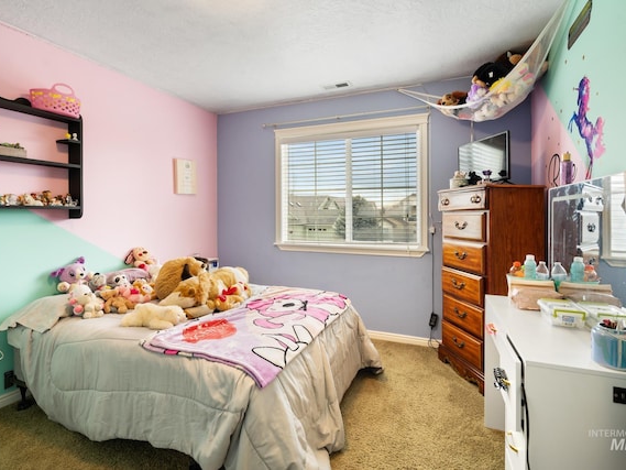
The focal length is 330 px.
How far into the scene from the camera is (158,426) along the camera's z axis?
152cm

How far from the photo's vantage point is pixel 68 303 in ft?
6.81

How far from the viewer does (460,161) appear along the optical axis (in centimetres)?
292

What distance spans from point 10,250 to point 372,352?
2608mm

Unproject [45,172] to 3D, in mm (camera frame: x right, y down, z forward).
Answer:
(-1936, -455, 2441)

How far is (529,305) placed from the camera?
5.23 feet

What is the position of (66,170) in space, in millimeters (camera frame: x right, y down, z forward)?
(-1885, -497, 2575)

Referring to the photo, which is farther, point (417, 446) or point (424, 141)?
point (424, 141)

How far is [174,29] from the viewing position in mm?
2287

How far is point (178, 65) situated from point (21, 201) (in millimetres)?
1567

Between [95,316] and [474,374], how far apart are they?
2.57 metres

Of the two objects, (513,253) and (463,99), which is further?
(463,99)

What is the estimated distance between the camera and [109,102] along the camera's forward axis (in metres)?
2.87

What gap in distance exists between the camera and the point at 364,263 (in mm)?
3451

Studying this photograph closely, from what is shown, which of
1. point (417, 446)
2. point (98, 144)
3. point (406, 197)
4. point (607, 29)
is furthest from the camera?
point (406, 197)

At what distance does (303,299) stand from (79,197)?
1850 millimetres

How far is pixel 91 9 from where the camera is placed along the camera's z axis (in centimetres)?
206

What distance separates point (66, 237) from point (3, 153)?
27.3 inches

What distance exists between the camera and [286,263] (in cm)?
381

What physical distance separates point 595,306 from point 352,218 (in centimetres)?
237

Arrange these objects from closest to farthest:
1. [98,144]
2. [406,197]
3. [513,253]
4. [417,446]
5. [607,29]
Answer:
[607,29] → [417,446] → [513,253] → [98,144] → [406,197]

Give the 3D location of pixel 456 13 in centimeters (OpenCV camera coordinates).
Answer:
(91, -141, 211)

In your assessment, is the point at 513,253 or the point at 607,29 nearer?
the point at 607,29
